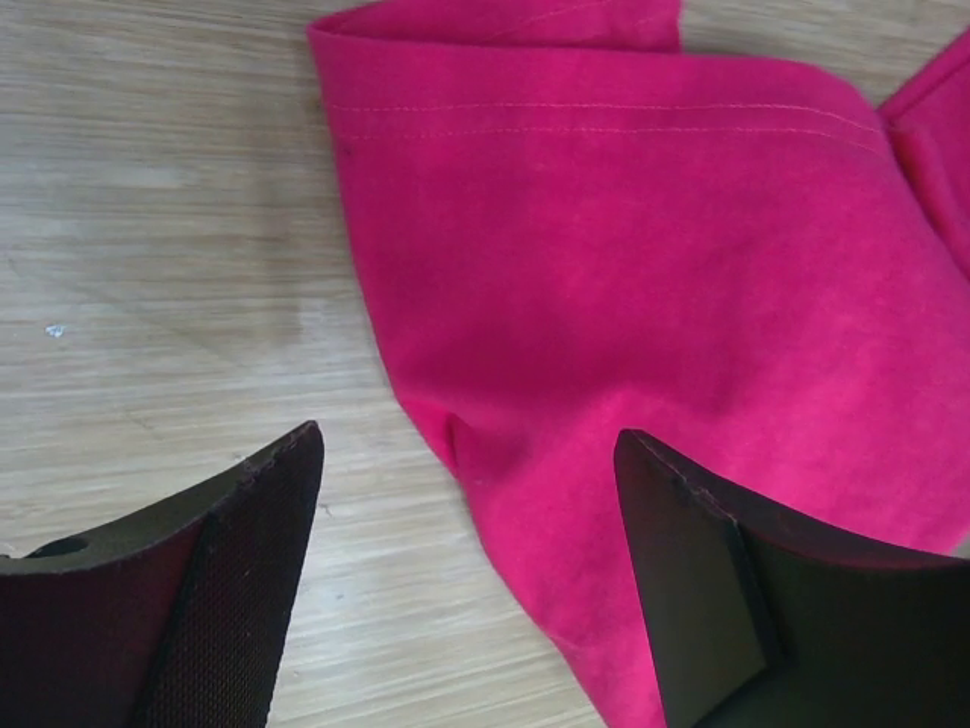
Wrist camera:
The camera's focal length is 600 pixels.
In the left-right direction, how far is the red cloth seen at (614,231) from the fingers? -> Right 41 mm.
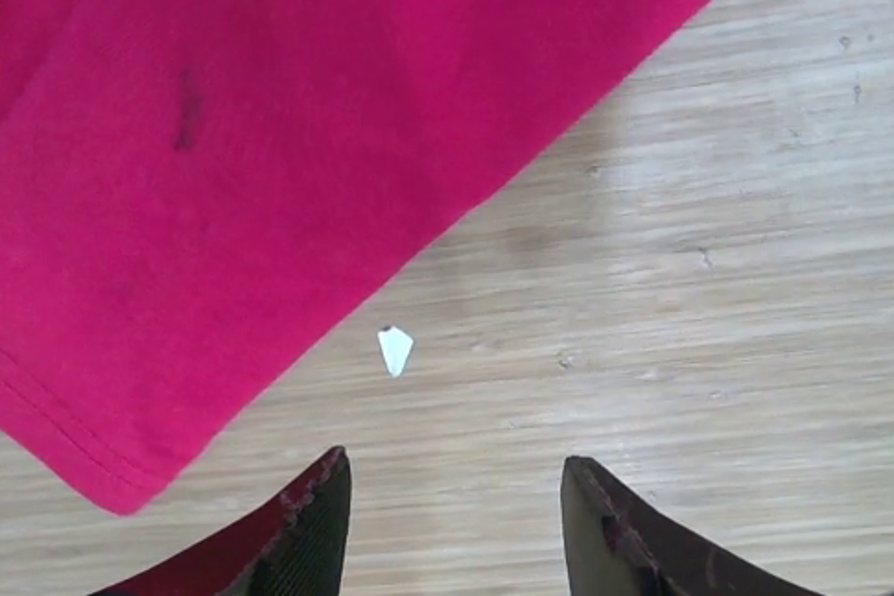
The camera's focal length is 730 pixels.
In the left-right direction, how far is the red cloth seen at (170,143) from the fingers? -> Left 66 mm.
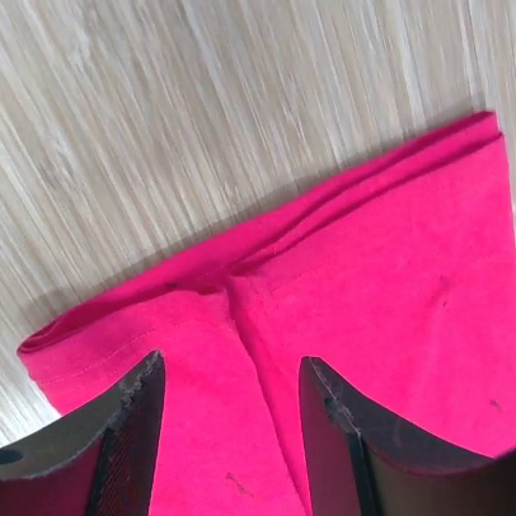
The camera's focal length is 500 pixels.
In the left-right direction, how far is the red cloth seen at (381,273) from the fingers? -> Right 67 mm.
